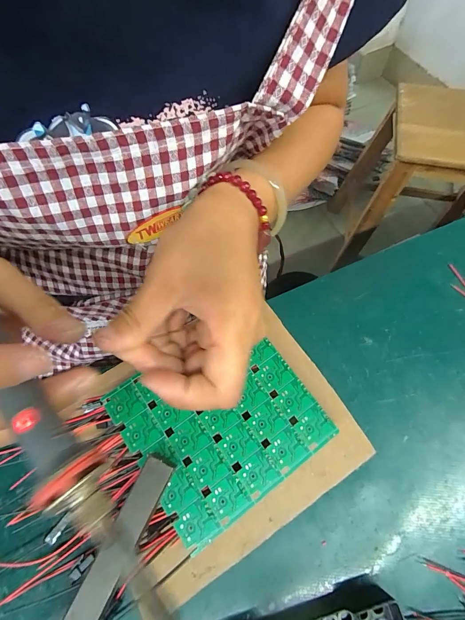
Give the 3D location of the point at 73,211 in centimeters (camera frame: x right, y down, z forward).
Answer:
(-9.4, -5.8, 18.6)

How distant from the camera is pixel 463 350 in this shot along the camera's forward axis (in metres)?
0.28

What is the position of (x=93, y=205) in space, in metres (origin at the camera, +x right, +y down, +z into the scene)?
(-0.083, -0.062, 0.187)

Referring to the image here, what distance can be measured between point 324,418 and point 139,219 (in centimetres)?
19.3

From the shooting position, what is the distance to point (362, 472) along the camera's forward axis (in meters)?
0.24

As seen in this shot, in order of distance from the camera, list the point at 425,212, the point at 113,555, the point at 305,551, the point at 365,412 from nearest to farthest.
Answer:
1. the point at 113,555
2. the point at 305,551
3. the point at 365,412
4. the point at 425,212

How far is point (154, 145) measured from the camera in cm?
17.3

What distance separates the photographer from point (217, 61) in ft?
0.53

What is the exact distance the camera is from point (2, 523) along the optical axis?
22.7 centimetres

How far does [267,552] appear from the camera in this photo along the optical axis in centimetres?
22.0

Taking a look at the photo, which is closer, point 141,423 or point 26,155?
point 26,155

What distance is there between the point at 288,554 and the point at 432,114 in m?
0.92

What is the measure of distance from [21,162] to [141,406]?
17.0cm

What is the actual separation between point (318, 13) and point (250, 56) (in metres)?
0.04

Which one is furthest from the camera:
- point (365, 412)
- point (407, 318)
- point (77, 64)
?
point (407, 318)

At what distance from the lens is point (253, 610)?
20.7cm

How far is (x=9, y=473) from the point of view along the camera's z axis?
23.9cm

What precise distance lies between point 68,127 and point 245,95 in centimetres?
9.9

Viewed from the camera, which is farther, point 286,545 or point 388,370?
point 388,370

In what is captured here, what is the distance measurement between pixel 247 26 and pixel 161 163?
79mm

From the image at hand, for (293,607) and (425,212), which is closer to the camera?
(293,607)

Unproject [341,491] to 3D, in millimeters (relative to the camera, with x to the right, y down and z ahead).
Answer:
(82, 136, 234)

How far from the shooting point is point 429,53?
1324 mm
